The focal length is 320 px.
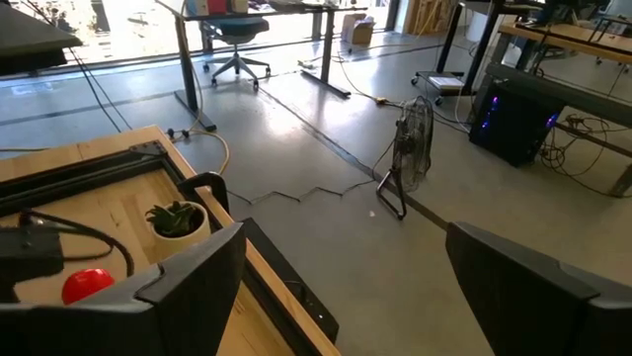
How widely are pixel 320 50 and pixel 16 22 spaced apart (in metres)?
3.637

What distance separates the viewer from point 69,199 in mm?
556

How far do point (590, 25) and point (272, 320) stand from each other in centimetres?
335.7

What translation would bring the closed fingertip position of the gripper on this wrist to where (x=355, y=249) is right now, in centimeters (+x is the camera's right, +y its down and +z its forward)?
(15.9, 34.9, 153.5)

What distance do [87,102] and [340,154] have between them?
2.130m

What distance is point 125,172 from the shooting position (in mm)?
610

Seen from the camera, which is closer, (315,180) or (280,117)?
(315,180)

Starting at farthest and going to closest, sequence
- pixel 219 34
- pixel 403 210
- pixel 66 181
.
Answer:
pixel 219 34 → pixel 403 210 → pixel 66 181

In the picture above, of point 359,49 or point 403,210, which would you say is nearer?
point 403,210

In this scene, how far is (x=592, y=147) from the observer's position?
2733 millimetres

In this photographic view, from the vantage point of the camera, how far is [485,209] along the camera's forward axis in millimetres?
1995

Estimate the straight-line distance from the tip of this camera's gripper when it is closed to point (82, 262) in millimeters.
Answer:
511

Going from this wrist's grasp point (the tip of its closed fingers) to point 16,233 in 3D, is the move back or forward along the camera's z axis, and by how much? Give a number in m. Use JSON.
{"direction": "forward", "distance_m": 0.184}

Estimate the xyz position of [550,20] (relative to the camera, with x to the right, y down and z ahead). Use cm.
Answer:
(184.2, -127.1, 255.3)

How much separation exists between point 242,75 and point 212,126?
1.141 m

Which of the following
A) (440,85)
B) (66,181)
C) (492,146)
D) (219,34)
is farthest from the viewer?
(440,85)

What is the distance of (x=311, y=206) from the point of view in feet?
6.149

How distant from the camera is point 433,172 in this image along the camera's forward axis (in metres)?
2.259

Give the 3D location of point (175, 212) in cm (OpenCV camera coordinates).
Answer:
(-20.6, 4.8, 44.7)

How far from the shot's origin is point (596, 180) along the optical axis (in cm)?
235.1

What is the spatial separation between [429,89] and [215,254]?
3.633 m

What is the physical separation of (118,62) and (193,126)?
160.7 cm

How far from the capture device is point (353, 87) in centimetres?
337.9

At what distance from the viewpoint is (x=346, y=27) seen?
4673mm

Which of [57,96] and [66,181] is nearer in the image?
[66,181]

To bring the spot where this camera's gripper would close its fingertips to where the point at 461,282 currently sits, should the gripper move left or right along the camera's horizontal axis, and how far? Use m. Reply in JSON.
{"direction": "right", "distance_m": 0.032}

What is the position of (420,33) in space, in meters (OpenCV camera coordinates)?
(1.685, -2.486, 5.470)
